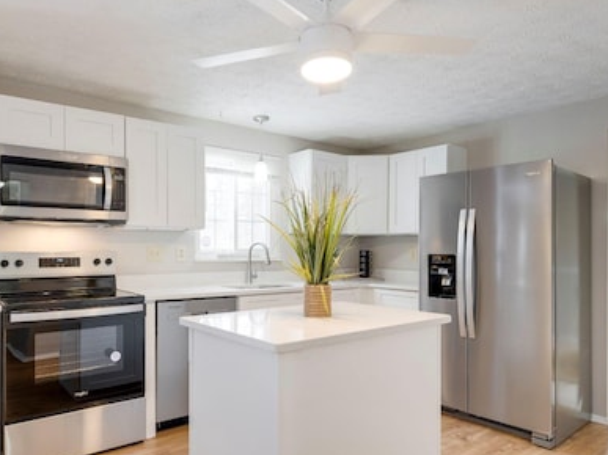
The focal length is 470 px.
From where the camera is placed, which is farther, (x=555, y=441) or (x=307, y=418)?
(x=555, y=441)

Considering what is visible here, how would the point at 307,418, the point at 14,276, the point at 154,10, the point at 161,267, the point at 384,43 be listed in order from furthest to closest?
the point at 161,267, the point at 14,276, the point at 154,10, the point at 384,43, the point at 307,418

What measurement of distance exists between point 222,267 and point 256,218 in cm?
61

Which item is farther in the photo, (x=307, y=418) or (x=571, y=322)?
(x=571, y=322)

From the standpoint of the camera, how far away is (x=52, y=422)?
101 inches

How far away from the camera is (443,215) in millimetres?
3588

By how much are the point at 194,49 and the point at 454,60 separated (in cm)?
152

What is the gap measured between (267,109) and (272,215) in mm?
1163

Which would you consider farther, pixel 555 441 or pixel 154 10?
pixel 555 441

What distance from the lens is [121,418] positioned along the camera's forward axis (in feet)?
9.27

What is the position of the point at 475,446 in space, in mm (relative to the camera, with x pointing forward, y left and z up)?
(3006, -1070, -1386)

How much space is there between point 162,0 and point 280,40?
25.5 inches

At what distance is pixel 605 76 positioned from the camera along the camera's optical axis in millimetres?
3211

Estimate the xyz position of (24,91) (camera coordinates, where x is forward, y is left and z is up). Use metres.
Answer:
(3.09, 1.89, 0.91)

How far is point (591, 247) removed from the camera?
362cm

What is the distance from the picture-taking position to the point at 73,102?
329cm

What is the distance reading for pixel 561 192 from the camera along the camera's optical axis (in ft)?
10.5

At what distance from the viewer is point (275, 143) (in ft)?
15.0

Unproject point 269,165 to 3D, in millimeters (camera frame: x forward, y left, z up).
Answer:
(4498, 343, 585)

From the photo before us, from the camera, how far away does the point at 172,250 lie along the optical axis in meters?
3.80

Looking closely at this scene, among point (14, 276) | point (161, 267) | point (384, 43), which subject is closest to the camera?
point (384, 43)

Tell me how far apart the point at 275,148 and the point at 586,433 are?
3.33m

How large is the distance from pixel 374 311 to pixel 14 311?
1.92 m
